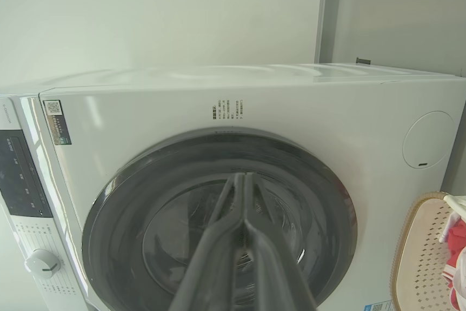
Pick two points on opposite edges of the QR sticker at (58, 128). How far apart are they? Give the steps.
Real size ≈ 6.5 cm
Endpoints: (50, 100), (63, 144)
Apparent size = √((63 − 50)² + (144 − 100)²) = 46 px
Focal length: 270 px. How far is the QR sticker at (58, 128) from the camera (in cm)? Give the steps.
Depth = focal length × real size ÷ apparent size = 270 × 6.5 ÷ 46 = 38.2 cm
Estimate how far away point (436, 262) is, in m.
0.49
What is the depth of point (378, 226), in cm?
53.4
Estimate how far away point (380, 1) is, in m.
0.72
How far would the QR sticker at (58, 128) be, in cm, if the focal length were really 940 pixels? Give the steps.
Depth = focal length × real size ÷ apparent size = 940 × 6.5 ÷ 46 = 132.8 cm
